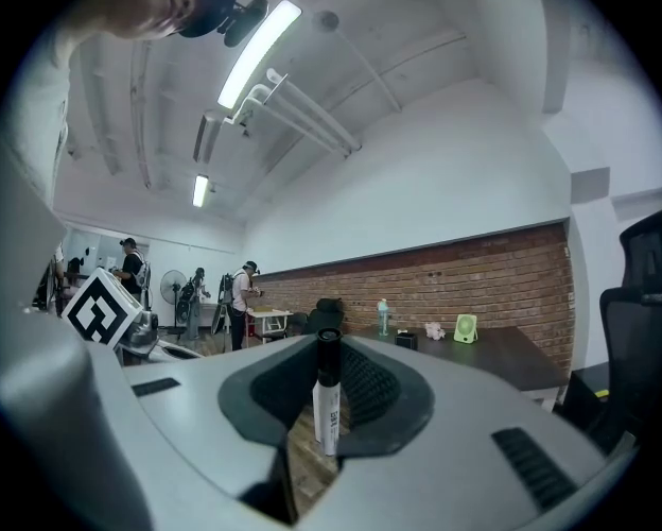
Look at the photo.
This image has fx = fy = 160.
The depth of the spot at column 385, row 268 is 1.5 m.
Between the spot at column 279, row 213 and the marker seen at column 329, row 405, the one that lies farther from the camera is the spot at column 279, row 213.
The depth of the spot at column 266, row 117 is 1.6 m.
The camera depth at the spot at column 276, row 226 is 3.0 m.
The depth of the spot at column 337, row 188 is 1.9 m.
Relative to the camera, the spot at column 209, row 159 sits at a depth of 1.7 m.
The camera depth at the spot at column 336, row 288 is 1.9 m.
